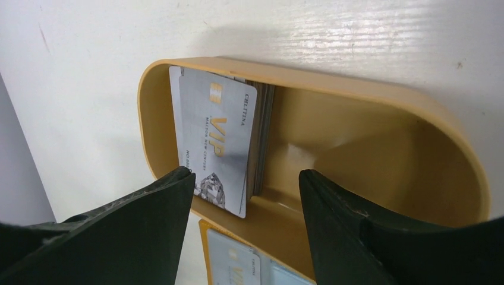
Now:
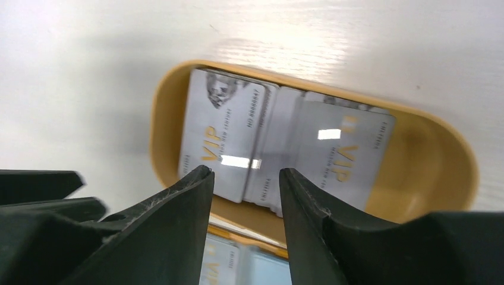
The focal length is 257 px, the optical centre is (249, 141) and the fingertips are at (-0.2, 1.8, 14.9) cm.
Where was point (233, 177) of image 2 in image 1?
[231, 186]
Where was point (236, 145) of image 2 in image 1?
[230, 150]
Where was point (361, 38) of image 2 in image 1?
[370, 8]
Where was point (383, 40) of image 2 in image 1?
[403, 5]
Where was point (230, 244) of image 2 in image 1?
[250, 251]
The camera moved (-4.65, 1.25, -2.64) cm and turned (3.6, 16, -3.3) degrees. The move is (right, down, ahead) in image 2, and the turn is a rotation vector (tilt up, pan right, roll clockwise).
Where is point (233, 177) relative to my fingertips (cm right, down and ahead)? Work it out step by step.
Same point in image 1: (231, 186)
Lens distortion: small
Corrected for the turn = (231, 186) rotated by (-3.6, -16, 3.3) degrees = (151, 203)
Shift in x = 151 − 233 = -82 px
Pixels from centre = 151 − 249 = -98 px
Depth = (focal length × move right − pixels from centre × move ahead) / shift = (257 × (-4.65) − (-98) × (-2.64)) / (-82) = (-1195.05 − 258.72) / (-82) = -1453.77 / (-82) = 17.7 cm
Right of the camera = (x − centre x) × depth / focal length = (233 − 249) × 17.7 / 257 = -1.1 cm
Down from the camera = (y − centre y) × depth / focal length = (177 − 141) × 17.7 / 257 = 2.5 cm
Offset = (right, down, depth) − fingertips = (-1.1, 2.5, 17.7) − (-0.2, 1.8, 14.9) = (-0.9, 0.7, 2.8) cm
Between the fingers? no
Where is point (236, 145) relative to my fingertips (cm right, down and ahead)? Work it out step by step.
Same point in image 1: (230, 150)
Lens distortion: small
Corrected for the turn = (230, 150) rotated by (-3.6, -16, 3.3) degrees = (153, 164)
Shift in x = 153 − 236 = -83 px
Pixels from centre = 153 − 249 = -96 px
Depth = (focal length × move right − pixels from centre × move ahead) / shift = (257 × (-4.65) − (-96) × (-2.64)) / (-83) = (-1195.05 − 253.44) / (-83) = -1448.49 / (-83) = 17.5 cm
Right of the camera = (x − centre x) × depth / focal length = (236 − 249) × 17.5 / 257 = -0.9 cm
Down from the camera = (y − centre y) × depth / focal length = (145 − 141) × 17.5 / 257 = 0.3 cm
Offset = (right, down, depth) − fingertips = (-0.9, 0.3, 17.5) − (-0.2, 1.8, 14.9) = (-0.7, -1.5, 2.6) cm
Between the fingers? no
